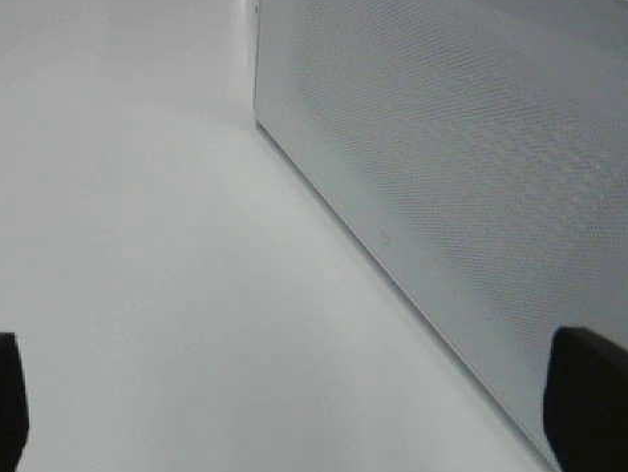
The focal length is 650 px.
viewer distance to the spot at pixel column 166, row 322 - 0.401 m
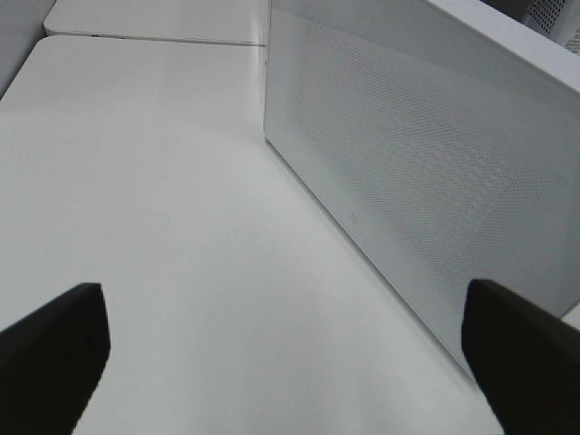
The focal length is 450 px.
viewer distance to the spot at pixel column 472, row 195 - 0.280 m
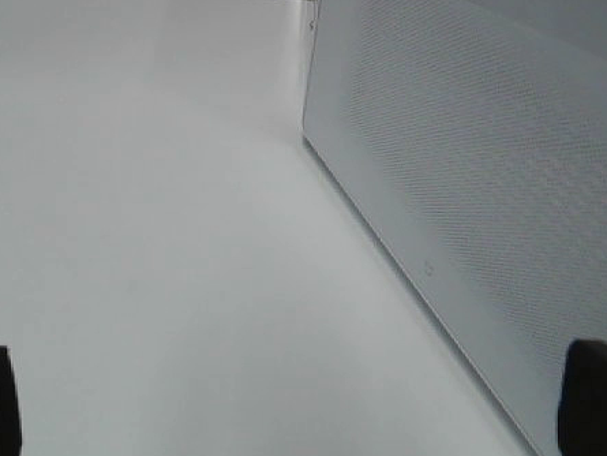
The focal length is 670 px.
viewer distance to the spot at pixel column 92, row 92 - 0.550 m
